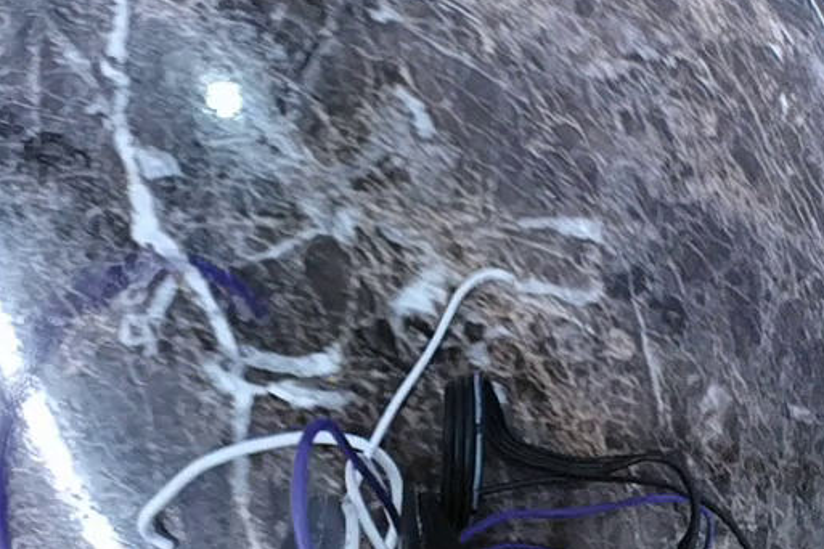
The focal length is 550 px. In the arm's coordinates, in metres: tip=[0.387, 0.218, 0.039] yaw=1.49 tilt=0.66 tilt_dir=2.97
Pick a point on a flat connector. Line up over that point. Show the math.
Flat connector: at (466, 445)
Where the gripper would land: (364, 489)
Gap right in the picture ~ 0.023 m
Gap up in the picture ~ 0.010 m
Picture right, in the arm's axes = (cos(yaw), sin(yaw)) = (cos(1.49), sin(1.49)) = (0.081, 0.997)
Picture up, in the arm's axes = (-sin(yaw), cos(yaw)) = (-0.997, 0.081)
Move = gap right * picture right + gap up * picture up = 0.023 * (0.081, 0.997) + 0.010 * (-0.997, 0.081) = (-0.008, 0.024) m
New position = tip + move = (0.387, 0.218) + (-0.008, 0.024) = (0.379, 0.242) m
Length of the move = sqrt((-0.008)**2 + 0.024**2) = 0.025 m
Lined up to begin with (within 0.02 m)? 0.025 >= 0.02, so no
